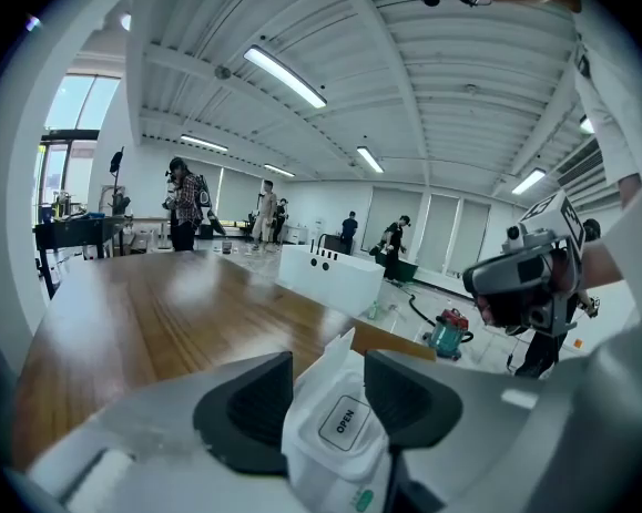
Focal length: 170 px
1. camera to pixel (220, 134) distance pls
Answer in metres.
3.164 m
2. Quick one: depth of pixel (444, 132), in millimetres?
2038 mm
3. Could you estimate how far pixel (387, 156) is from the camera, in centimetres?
343.7 cm
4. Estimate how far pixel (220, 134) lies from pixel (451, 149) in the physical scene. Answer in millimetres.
4895 mm
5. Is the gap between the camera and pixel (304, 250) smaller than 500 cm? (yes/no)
yes
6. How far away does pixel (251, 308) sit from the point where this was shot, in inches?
13.7 in
